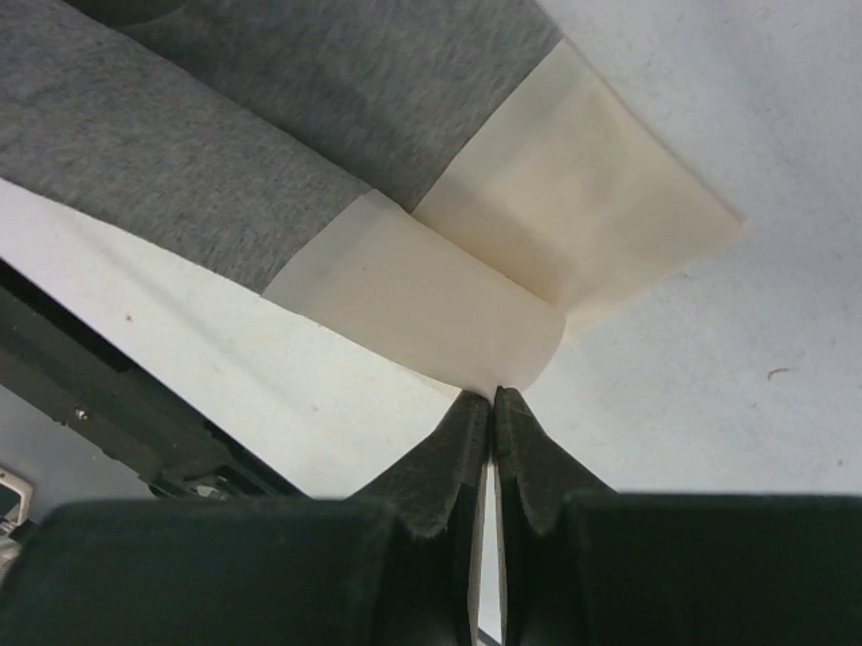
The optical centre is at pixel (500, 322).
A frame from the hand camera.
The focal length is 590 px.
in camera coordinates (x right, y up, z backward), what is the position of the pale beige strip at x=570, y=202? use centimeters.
[2.1, 3.6, -17.4]
